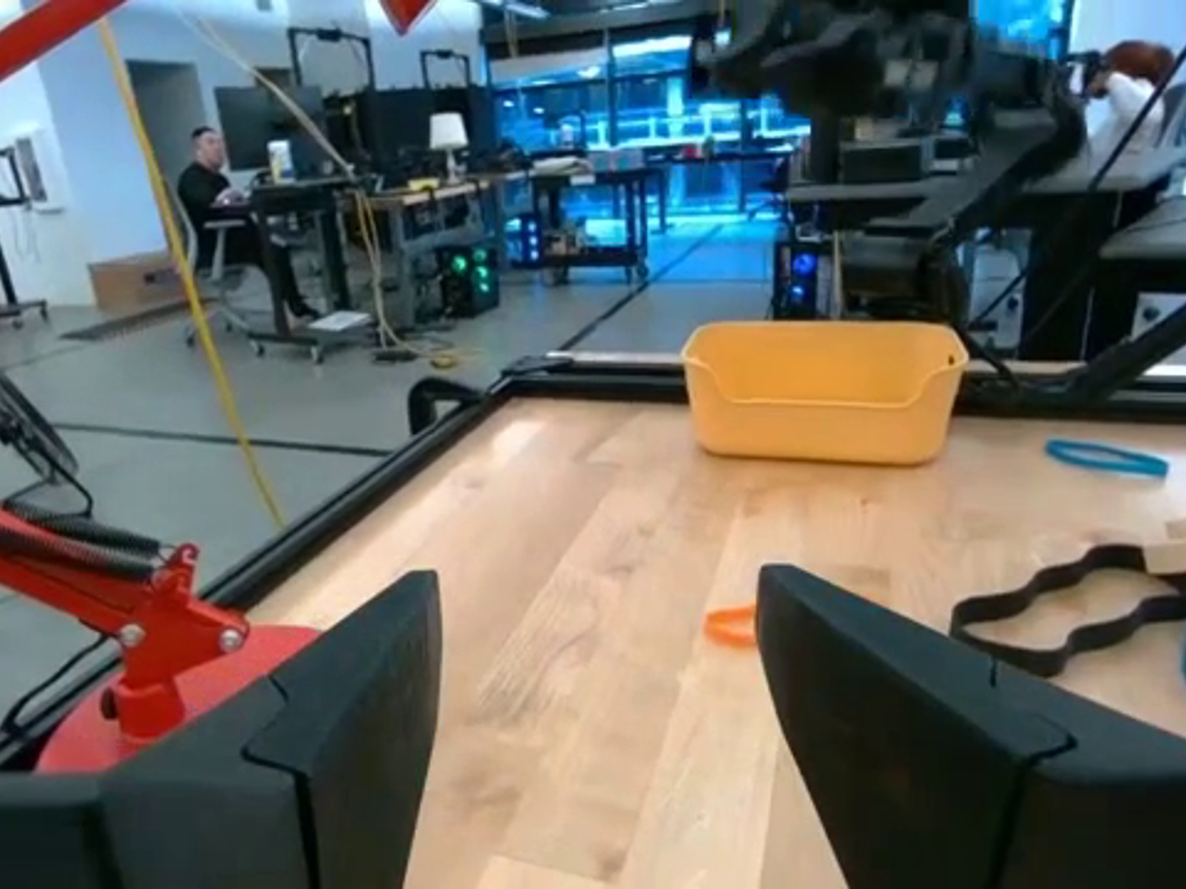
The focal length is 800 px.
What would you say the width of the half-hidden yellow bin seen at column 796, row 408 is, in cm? ~18.4cm
